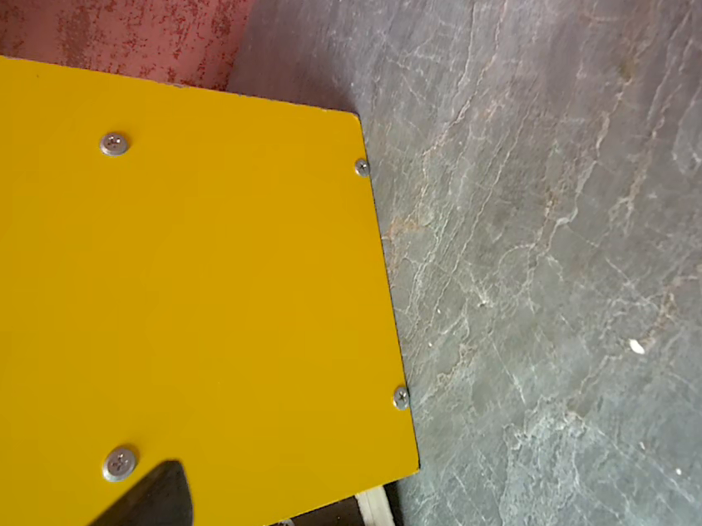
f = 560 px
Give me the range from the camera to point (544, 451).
23.8 cm from the camera.
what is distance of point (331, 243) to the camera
That's 32.2 cm.
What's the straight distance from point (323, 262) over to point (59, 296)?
About 11.8 cm.
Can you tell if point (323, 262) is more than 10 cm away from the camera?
yes
